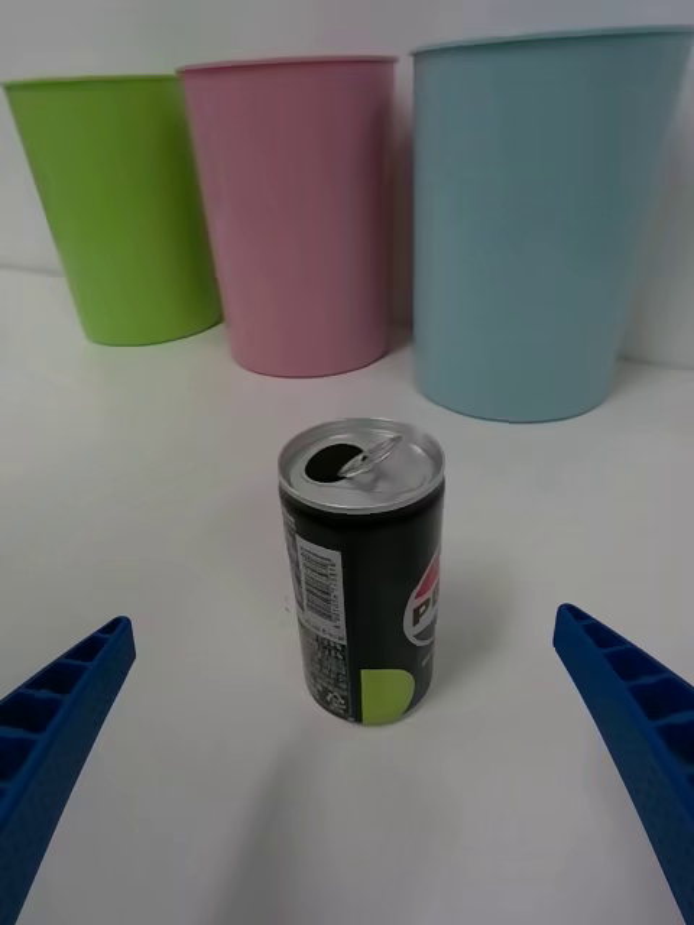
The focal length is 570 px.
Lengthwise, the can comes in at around 11.1 cm.
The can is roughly 4.7 cm across.
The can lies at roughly 16.6 cm from the camera.
